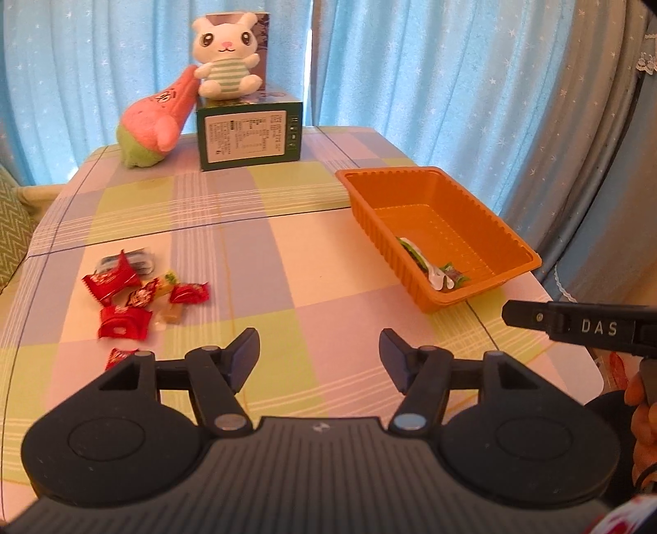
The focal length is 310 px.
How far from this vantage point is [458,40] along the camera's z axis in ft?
2.13

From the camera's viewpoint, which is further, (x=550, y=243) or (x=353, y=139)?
(x=550, y=243)

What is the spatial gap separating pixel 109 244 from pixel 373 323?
1.261ft

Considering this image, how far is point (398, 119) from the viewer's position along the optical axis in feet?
2.84

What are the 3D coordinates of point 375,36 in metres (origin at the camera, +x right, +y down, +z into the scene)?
(0.154, -0.627, 0.689)

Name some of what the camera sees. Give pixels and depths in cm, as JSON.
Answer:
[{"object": "pink plush toy", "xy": [158, 121], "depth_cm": 49.7}, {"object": "table", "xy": [263, 230], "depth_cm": 43.3}, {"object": "white plush rabbit", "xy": [227, 56], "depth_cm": 44.7}, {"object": "green box", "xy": [249, 136], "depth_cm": 53.4}]

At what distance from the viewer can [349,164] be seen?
2.031ft

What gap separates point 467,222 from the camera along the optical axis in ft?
1.50

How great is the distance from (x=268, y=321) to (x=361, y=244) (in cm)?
18.1

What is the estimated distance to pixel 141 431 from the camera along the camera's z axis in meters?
0.05

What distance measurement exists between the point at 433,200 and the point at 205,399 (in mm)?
531

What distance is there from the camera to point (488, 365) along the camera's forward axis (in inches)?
3.15

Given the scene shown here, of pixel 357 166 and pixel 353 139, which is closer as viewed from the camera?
pixel 357 166

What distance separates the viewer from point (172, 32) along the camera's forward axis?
2.065ft

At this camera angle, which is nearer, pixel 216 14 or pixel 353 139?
pixel 216 14

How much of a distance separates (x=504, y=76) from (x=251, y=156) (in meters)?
0.83

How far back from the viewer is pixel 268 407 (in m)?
0.25

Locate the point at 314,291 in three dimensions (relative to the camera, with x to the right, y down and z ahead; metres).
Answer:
(-0.007, 0.036, 0.363)
